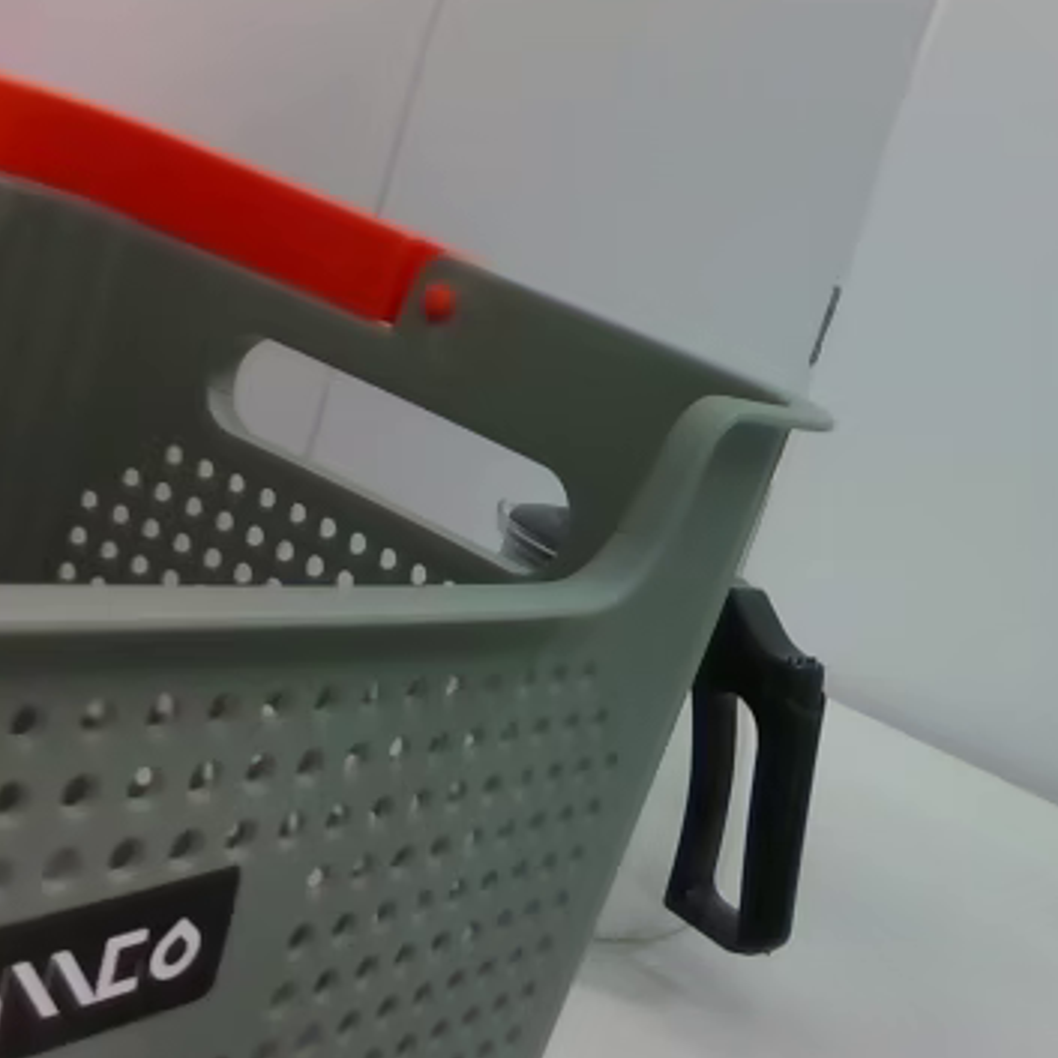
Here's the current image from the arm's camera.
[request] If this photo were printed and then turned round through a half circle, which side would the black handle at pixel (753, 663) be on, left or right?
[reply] left
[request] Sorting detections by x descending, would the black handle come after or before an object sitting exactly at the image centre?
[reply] before
